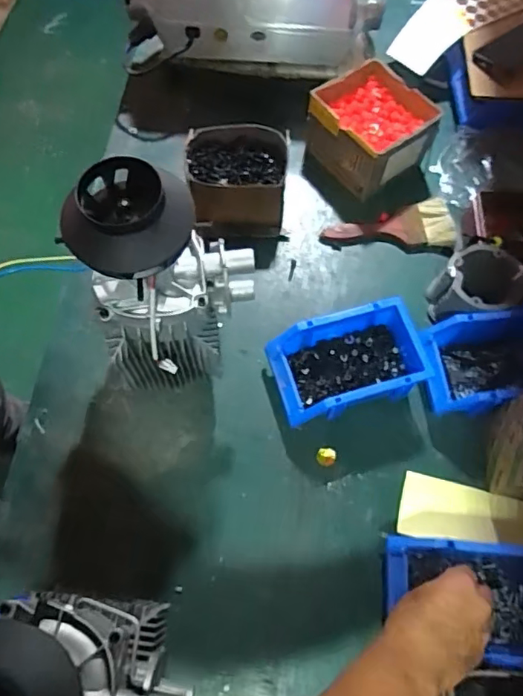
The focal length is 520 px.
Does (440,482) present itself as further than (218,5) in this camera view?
No

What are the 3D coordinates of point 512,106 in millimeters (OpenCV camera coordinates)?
(388, -373, 799)

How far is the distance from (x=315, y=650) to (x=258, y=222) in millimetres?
564

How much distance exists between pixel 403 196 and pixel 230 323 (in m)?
0.389

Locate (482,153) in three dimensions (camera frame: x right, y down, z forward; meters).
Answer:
(0.354, -0.311, 0.830)

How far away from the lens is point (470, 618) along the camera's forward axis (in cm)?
46.6

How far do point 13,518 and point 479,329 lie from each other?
2.044 feet

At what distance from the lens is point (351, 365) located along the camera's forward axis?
68.1cm

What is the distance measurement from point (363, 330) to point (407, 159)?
10.61 inches

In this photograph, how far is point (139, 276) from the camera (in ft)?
1.371

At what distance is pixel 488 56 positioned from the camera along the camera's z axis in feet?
2.698

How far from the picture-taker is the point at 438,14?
87.3cm

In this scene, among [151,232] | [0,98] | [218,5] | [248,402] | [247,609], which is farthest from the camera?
[0,98]

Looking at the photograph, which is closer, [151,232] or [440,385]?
[151,232]

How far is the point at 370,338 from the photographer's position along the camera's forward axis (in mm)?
689

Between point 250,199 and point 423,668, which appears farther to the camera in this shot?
point 250,199

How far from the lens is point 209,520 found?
62.6cm

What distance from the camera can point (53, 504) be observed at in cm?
61.2

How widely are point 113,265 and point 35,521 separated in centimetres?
35.5

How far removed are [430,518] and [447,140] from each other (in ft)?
1.925

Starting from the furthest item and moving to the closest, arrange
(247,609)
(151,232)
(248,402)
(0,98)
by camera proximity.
(0,98), (248,402), (247,609), (151,232)

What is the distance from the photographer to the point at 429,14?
2.905 feet

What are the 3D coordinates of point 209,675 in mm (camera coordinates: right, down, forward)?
(-57, 362, 572)
